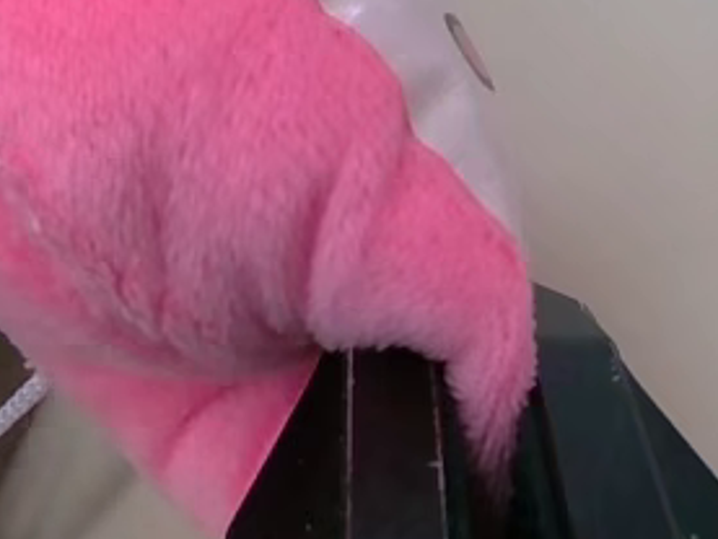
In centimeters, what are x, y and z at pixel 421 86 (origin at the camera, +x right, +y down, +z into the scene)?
(0.5, -1.4, 7.6)

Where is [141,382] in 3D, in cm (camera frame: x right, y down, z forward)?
(-1.9, 1.0, 8.7)

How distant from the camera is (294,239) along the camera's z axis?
0.073 metres

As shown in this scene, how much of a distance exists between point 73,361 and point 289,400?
0.060 ft

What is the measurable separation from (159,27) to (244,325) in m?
0.023

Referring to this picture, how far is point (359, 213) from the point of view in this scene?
2.82 inches

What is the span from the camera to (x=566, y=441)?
0.067 meters

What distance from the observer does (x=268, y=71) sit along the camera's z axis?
7.3cm

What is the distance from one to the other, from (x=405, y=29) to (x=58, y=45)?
0.026m

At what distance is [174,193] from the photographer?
0.073 meters

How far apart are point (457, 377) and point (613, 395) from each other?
1.1 centimetres

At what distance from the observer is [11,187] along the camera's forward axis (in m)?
0.072

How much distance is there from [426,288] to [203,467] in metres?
0.031

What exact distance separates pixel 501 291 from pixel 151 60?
30mm

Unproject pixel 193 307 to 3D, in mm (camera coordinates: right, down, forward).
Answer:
(-12, 3, 76)

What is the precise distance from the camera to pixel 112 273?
0.074 m

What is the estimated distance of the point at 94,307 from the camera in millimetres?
76

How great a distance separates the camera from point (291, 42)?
7.4 cm
